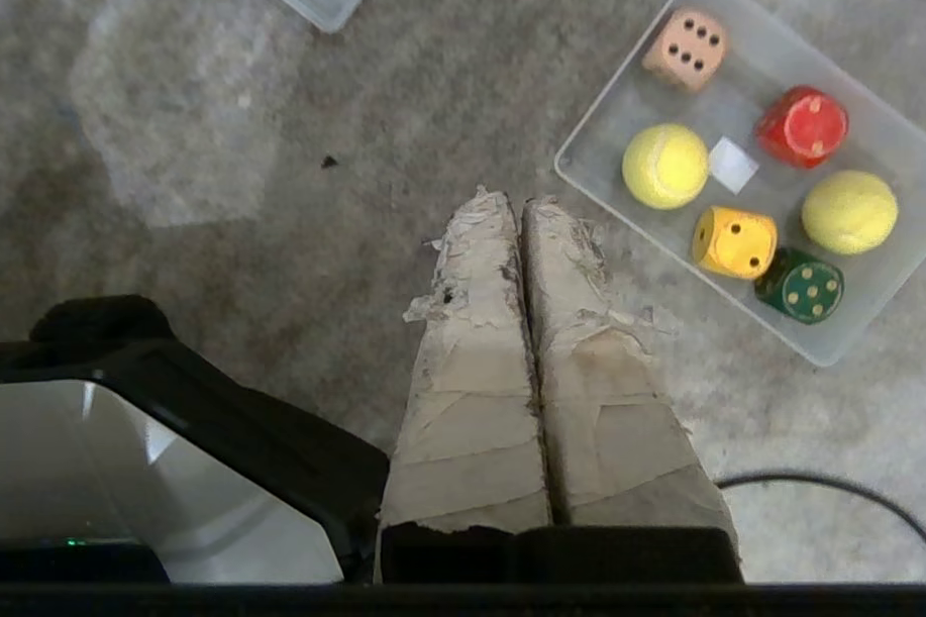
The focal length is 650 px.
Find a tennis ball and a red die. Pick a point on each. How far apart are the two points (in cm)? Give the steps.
Tennis ball: pixel (666, 156), depth ≈ 48.1 cm
Red die: pixel (802, 128), depth ≈ 48.0 cm
Gap across the image ≈ 10.4 cm
Depth gap = 48.1 - 48.0 = 0.1 cm
Straight-line distance = sqrt(gap across the image^2 + depth gap^2) = sqrt(10.4^2 + 0.1^2) = 10.4 cm
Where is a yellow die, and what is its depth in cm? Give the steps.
Position in the image: (734, 241)
Opposite edges: (728, 274), (741, 211)
Apparent span = sqrt((741 - 728)^2 + (274 - 211)^2) = 64 px
Actual span ≈ 4.9 cm
Depth = focal length * actual span / apparent span = 650 * 4.9 / 64 = 49.8 cm
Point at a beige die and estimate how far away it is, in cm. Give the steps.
Position in the image: (689, 47)
Opposite edges: (662, 31), (718, 67)
Apparent span = sqrt((718 - 662)^2 + (67 - 31)^2) = 67 px
Actual span ≈ 5.0 cm
Depth = focal length * actual span / apparent span = 650 * 5.0 / 67 = 48.5 cm
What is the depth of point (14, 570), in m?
0.353
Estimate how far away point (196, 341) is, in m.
0.594
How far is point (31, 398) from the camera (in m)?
0.335
